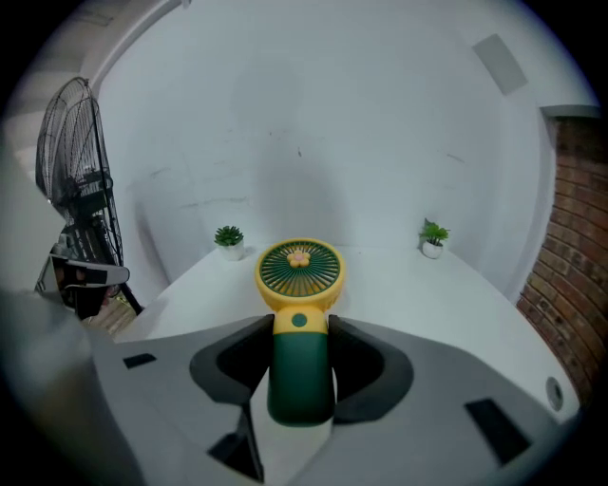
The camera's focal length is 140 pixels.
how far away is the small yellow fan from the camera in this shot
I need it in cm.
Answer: Somewhere near 11.0 centimetres.
